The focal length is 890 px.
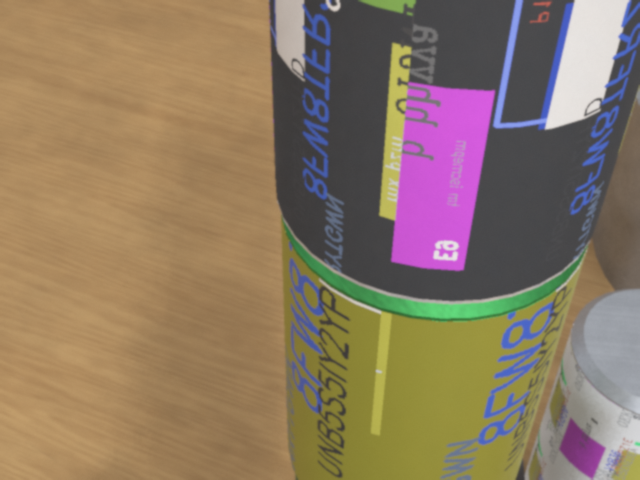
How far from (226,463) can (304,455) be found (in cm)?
20.1

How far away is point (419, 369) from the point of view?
0.202 meters

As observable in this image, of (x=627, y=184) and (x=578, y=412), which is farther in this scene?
(x=627, y=184)

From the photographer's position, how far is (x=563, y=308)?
0.209 metres

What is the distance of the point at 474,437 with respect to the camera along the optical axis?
0.734 feet

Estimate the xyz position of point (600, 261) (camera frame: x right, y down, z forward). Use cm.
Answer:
(17.2, 1.3, 54.7)

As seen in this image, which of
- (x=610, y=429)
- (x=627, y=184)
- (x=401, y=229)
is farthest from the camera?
(x=627, y=184)

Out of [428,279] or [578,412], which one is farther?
[578,412]

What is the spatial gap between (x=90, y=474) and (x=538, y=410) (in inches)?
9.17

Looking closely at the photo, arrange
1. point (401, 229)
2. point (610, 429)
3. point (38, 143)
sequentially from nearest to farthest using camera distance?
point (401, 229)
point (610, 429)
point (38, 143)

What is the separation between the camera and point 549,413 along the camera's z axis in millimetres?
387

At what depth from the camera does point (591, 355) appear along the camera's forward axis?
34.5 centimetres

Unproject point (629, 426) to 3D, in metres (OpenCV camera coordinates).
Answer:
(0.117, 0.071, 0.338)

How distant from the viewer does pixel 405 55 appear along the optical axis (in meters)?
0.143

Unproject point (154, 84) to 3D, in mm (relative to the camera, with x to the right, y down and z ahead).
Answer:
(-126, -119, 681)

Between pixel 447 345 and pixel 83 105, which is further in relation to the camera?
pixel 83 105

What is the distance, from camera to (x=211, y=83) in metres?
0.683

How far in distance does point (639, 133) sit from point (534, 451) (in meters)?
0.181

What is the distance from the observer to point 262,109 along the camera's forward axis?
660 mm

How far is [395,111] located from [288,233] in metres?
0.063

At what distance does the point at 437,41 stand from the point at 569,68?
0.074 feet

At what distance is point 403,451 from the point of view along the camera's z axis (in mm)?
226
